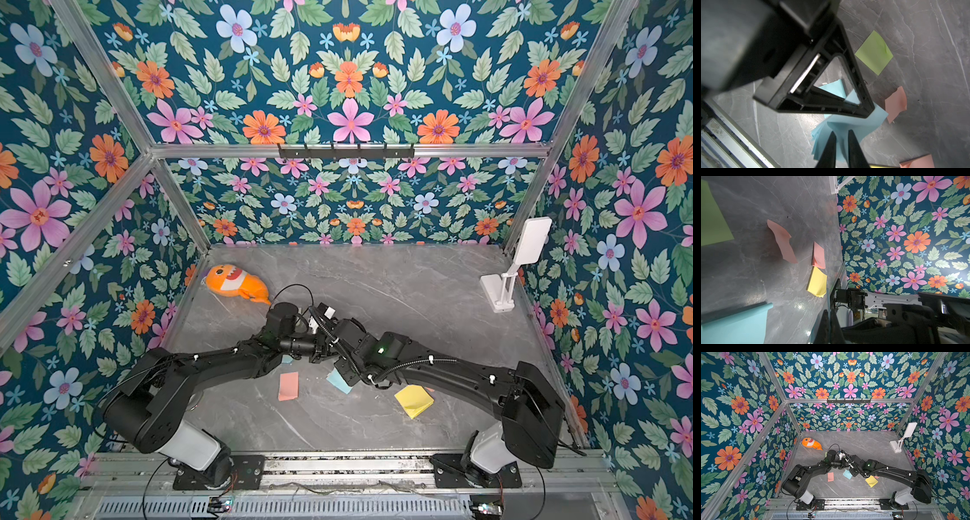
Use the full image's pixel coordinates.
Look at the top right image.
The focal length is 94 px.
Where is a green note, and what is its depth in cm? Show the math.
Position in the image: (874, 53)
Endpoints: (863, 42), (888, 63)
Size in pixels = sqrt((888 - 863)**2 + (63 - 42)**2) = 33 px
Actual size ~ 7.5 cm
Depth = focal length * actual size / size in pixels = 94 * 7.5 / 33 = 21.4 cm
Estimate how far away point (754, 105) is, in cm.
21.4
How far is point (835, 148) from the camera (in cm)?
7.4
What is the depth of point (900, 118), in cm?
21.7
